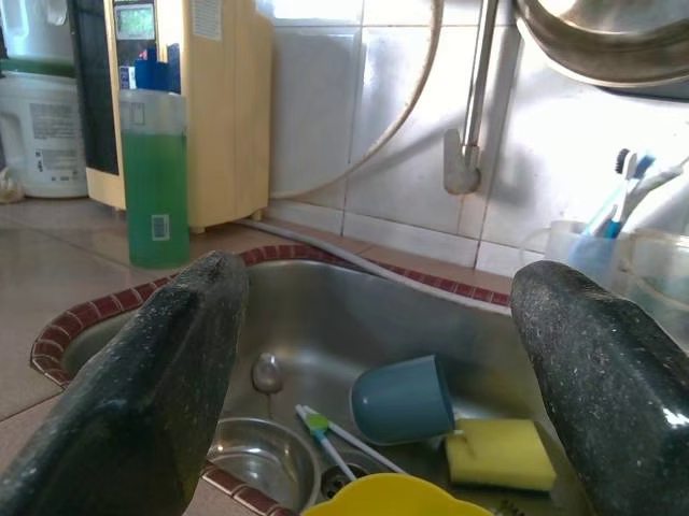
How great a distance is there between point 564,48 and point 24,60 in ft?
2.278

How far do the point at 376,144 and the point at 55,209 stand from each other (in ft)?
1.520

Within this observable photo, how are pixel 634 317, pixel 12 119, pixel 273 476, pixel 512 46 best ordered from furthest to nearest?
pixel 12 119, pixel 512 46, pixel 273 476, pixel 634 317

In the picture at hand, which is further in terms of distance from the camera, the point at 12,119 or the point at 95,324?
the point at 12,119

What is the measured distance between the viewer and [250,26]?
52.5 cm

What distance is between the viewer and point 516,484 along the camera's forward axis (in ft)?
1.308

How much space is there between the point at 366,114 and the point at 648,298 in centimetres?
37.5

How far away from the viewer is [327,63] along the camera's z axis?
0.578 meters

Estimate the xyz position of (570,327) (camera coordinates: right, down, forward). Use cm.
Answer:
(4.0, 1.4, 7.8)

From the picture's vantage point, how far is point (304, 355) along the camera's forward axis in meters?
0.554

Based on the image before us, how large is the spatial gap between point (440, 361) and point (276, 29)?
0.493m

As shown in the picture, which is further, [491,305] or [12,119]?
[12,119]

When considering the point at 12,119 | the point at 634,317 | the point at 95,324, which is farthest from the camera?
the point at 12,119

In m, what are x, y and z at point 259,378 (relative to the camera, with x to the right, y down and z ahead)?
(-0.105, 0.155, 0.526)

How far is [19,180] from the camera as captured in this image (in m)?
0.640

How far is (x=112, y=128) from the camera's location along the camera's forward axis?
53.8 cm

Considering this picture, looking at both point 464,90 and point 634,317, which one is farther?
point 464,90

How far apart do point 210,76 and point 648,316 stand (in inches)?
19.82

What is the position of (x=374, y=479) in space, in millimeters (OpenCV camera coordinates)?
(22, 179, 339)

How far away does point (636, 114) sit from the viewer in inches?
16.93

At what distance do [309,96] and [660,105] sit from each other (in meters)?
0.405

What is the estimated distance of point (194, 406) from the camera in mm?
69

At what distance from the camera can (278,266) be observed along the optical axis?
0.530m
